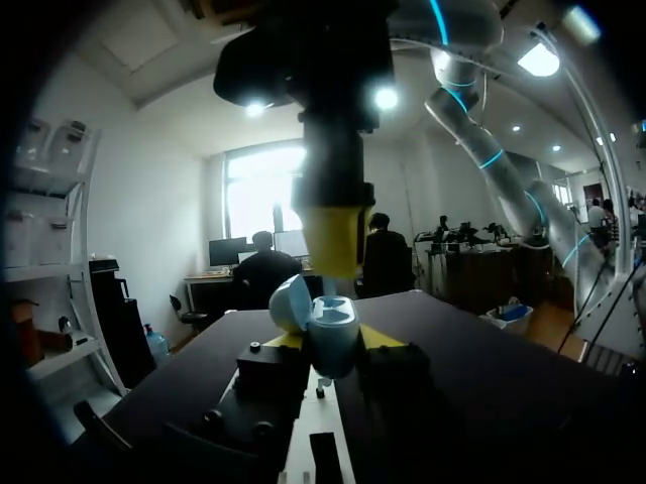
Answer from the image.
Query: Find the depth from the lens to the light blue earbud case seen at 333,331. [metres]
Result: 0.09
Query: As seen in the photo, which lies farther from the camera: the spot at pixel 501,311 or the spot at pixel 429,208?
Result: spot at pixel 429,208
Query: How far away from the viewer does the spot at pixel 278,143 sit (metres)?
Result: 2.82
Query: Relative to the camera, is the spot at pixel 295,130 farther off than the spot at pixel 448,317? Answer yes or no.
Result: Yes
